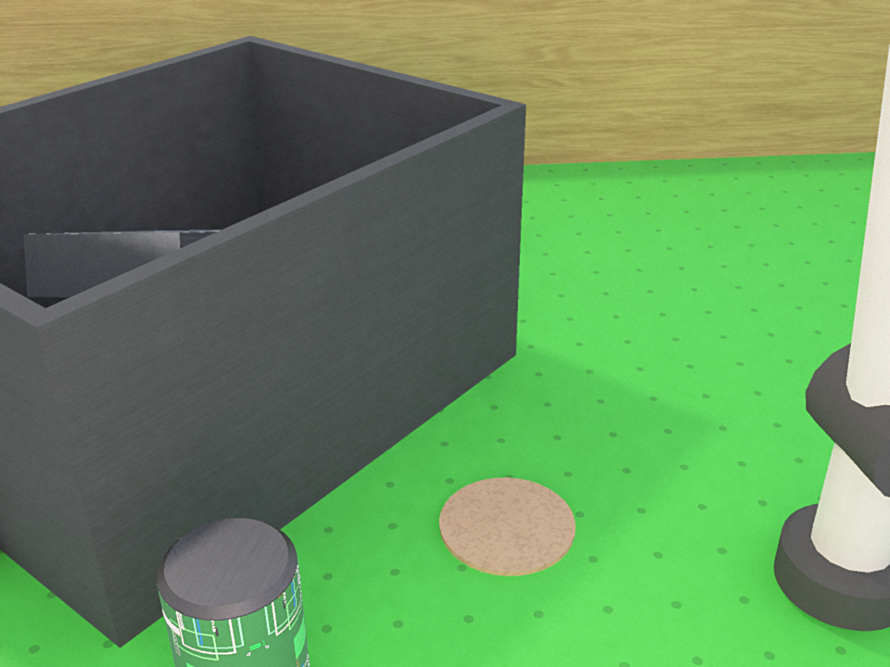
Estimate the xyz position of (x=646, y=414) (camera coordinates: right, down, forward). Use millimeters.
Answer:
(157, 63, 772)

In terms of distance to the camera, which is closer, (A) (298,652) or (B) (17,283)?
(A) (298,652)

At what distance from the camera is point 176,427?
0.56 m

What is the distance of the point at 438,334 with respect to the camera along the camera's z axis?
29.04 inches

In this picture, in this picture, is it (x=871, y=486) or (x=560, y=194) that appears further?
(x=560, y=194)

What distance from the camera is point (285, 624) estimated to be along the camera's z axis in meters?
0.47

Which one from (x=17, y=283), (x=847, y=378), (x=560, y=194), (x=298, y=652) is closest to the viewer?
(x=298, y=652)

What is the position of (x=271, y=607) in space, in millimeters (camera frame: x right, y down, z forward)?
(-80, 126, 456)

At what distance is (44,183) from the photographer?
76.3 centimetres

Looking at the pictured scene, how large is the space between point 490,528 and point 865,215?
65.0 cm

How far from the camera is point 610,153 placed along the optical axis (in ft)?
3.95

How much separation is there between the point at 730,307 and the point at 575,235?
0.19 meters

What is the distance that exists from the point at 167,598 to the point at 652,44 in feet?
2.94

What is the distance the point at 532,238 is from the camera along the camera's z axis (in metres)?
1.03

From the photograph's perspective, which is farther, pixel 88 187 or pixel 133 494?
pixel 88 187

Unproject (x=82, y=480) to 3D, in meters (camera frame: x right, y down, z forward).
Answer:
(-0.188, 0.076, 0.516)

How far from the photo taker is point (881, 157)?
465mm

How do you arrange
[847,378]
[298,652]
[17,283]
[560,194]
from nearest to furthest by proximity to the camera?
[298,652]
[847,378]
[17,283]
[560,194]

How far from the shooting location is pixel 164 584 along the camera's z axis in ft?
1.51

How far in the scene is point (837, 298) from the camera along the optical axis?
924mm

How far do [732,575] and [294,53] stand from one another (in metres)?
0.54

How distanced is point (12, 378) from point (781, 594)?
464 millimetres

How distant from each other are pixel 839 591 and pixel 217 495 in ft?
1.22
